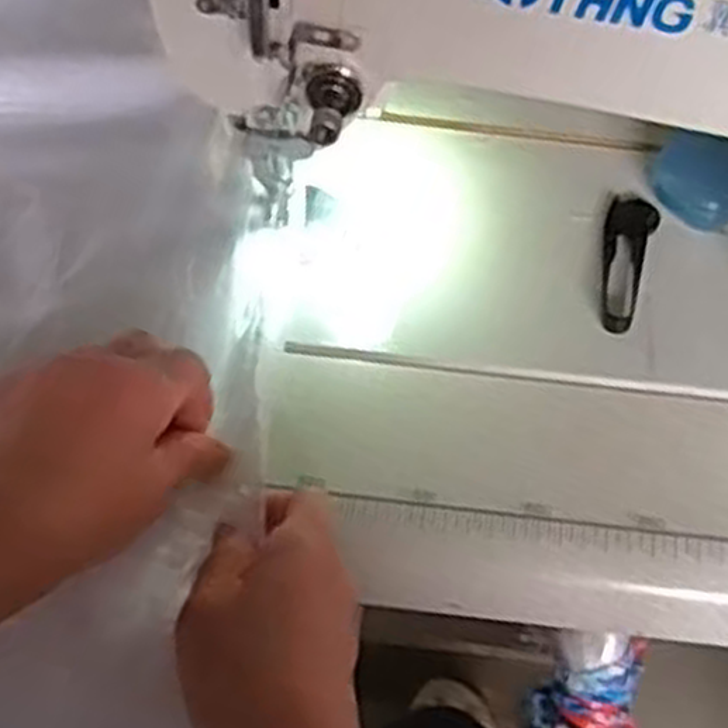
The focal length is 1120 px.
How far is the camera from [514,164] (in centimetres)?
63.8

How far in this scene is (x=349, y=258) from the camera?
590mm

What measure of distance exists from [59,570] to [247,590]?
0.066m

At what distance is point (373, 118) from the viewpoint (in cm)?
65.6

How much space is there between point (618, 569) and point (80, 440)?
232mm

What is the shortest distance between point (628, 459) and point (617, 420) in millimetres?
21

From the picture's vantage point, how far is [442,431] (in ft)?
1.728

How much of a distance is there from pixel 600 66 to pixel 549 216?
6.65 inches

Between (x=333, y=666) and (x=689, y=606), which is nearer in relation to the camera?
(x=333, y=666)

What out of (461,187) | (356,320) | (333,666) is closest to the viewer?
(333,666)

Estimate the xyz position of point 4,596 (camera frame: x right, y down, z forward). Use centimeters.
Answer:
(-12.1, 7.9, 39.0)

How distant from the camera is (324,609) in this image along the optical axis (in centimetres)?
41.5

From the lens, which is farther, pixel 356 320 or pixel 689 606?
pixel 356 320

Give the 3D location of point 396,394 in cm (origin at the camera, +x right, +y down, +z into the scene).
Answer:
(1.6, 1.5, 53.6)

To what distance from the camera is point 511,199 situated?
2.033ft

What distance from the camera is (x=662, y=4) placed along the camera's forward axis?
419mm

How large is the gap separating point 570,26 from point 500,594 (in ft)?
0.797

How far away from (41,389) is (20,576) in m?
0.077

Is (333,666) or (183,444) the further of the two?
(183,444)

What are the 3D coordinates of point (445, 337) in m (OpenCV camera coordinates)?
(0.042, -0.014, 0.563)

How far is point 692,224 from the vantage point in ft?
1.970

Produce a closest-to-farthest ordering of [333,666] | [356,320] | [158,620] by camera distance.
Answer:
[333,666]
[158,620]
[356,320]

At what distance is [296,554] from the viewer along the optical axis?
42.3 centimetres
